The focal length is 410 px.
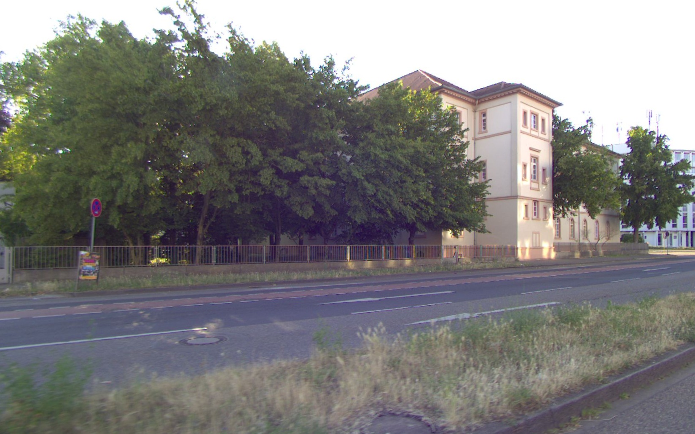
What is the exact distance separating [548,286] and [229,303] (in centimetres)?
929

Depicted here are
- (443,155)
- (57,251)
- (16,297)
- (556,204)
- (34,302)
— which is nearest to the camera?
(34,302)

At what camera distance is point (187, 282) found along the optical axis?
14545mm

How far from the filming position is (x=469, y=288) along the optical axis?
41.0 feet

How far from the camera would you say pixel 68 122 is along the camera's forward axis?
1756cm

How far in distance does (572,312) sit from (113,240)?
20993mm

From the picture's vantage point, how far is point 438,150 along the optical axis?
23496mm

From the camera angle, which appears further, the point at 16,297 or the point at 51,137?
the point at 51,137

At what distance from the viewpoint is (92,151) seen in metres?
16.2

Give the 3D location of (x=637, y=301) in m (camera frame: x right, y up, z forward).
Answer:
(5.17, -1.46, 7.35)

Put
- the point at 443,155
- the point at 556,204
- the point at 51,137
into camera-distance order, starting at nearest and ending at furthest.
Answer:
the point at 51,137 < the point at 443,155 < the point at 556,204

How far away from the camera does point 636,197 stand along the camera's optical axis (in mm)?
53114

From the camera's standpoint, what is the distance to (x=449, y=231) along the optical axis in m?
32.6

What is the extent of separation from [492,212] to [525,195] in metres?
2.79

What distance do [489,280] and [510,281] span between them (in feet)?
2.32

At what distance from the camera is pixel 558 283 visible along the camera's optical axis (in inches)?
529

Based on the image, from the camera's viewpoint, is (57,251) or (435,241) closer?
(57,251)

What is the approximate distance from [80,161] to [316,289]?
10145 millimetres

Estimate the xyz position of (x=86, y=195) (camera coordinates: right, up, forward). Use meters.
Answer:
(-9.02, 0.70, 14.40)

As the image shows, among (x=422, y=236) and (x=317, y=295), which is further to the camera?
(x=422, y=236)

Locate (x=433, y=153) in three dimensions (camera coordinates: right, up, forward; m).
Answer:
(4.93, 3.54, 24.02)

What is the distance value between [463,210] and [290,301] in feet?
59.2

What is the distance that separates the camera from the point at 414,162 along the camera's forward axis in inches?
1005
